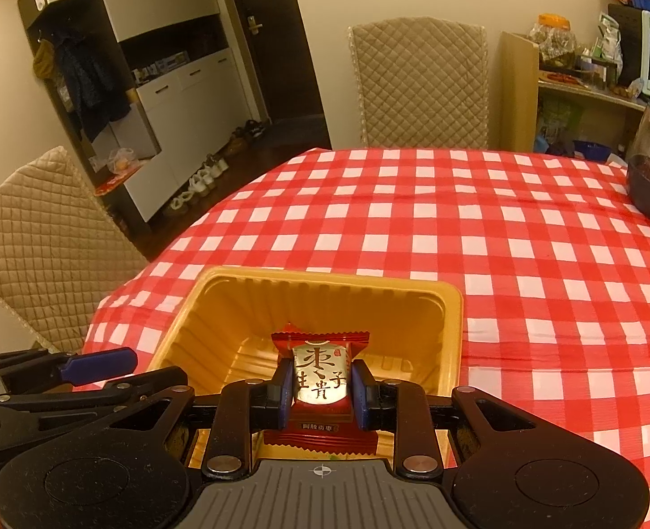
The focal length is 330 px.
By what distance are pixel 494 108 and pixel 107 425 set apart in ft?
4.51

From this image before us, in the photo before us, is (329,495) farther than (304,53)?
No

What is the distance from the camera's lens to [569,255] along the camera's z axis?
30.2cm

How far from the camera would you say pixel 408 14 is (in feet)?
3.07

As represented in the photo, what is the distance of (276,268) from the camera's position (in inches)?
14.93

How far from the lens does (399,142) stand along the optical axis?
42.41 inches

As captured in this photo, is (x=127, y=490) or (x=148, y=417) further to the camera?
(x=148, y=417)

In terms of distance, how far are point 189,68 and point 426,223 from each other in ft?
8.32

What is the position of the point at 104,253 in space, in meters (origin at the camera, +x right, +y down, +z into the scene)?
(-0.625, -0.040, 0.804)

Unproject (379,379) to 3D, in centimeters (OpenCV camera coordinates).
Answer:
(4.4, 9.1, 25.3)

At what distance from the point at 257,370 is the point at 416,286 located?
0.510 ft

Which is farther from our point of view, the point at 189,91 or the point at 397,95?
the point at 189,91

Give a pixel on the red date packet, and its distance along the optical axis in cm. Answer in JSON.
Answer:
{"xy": [320, 372], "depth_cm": 13.1}

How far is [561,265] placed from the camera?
0.29m

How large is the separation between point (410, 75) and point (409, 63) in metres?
0.04

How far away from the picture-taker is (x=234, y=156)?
8.660 ft

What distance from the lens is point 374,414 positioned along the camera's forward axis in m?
0.09

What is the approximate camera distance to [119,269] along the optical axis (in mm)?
851
